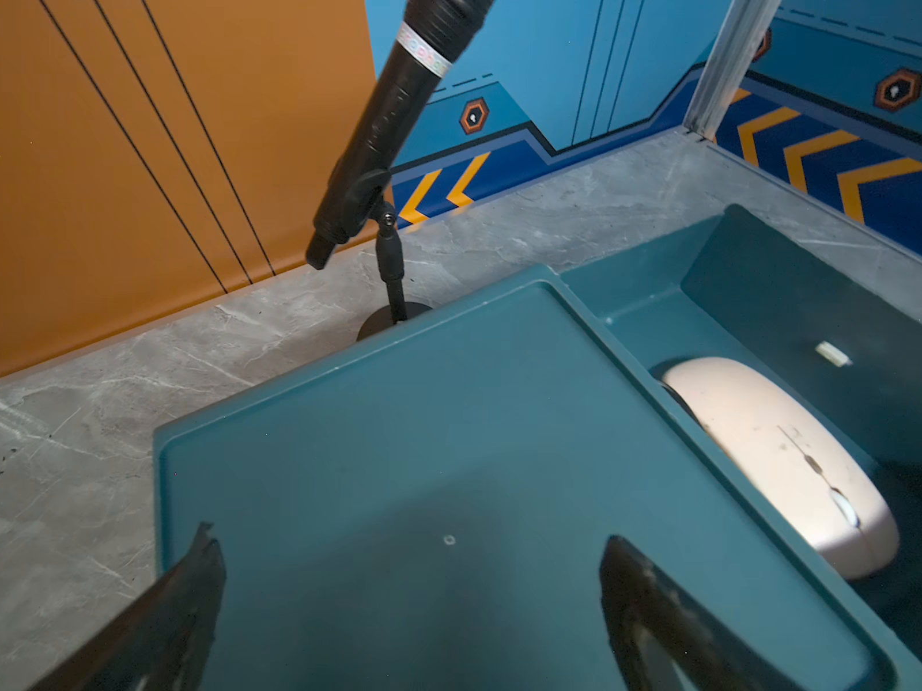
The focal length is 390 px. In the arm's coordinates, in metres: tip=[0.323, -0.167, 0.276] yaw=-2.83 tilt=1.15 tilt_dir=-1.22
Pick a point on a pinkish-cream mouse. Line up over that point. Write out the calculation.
Pinkish-cream mouse: at (778, 454)
Spot straight below the gripper: (425, 586)
Error right in the picture ≈ 0.165 m
Error up in the picture ≈ 0.054 m
Picture right, in the arm's axes = (cos(yaw), sin(yaw)) = (cos(-2.83), sin(-2.83)) = (-0.952, -0.307)
Picture up, in the arm's axes = (-sin(yaw), cos(yaw)) = (0.307, -0.952)
Move = error right × picture right + error up × picture up = 0.165 × (-0.952, -0.307) + 0.054 × (0.307, -0.952) = (-0.141, -0.102) m
New position = tip + move = (0.323, -0.167) + (-0.141, -0.102) = (0.182, -0.269) m
Distance to move = √((-0.141)² + (-0.102)²) = 0.174 m
Lined up already (within 0.02 m)? 0.174 ≥ 0.02, so no
